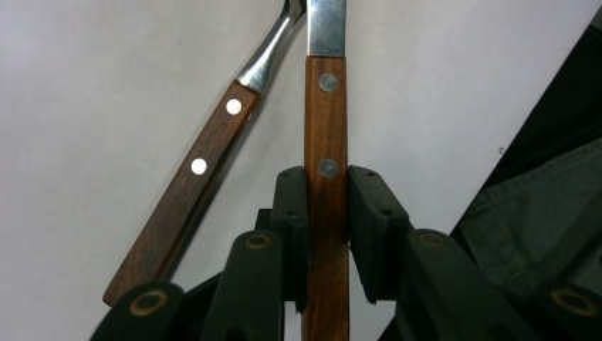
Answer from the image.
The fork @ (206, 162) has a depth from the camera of 12.1 centimetres.
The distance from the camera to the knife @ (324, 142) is 9.0 centimetres.
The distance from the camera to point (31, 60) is 12.3 centimetres.
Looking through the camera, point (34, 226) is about 12.0 centimetres away.
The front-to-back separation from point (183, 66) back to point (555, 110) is 6.8 centimetres.
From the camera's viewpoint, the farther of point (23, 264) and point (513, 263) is point (513, 263).
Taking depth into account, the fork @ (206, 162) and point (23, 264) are 8.1 centimetres apart.
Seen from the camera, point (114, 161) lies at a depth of 12.4 centimetres.
